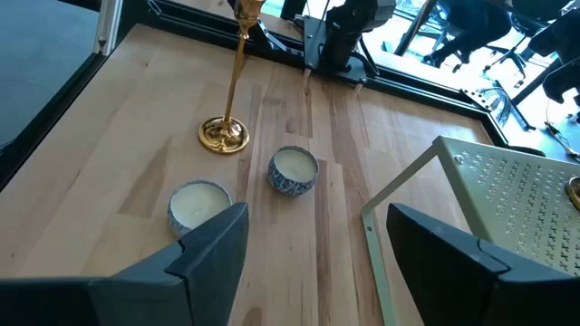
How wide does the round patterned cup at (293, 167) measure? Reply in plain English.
Around 0.062 m, I'd say.

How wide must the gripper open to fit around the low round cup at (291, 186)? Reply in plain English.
About 0.057 m across.

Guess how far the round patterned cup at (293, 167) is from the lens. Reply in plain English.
About 0.360 m from the camera.

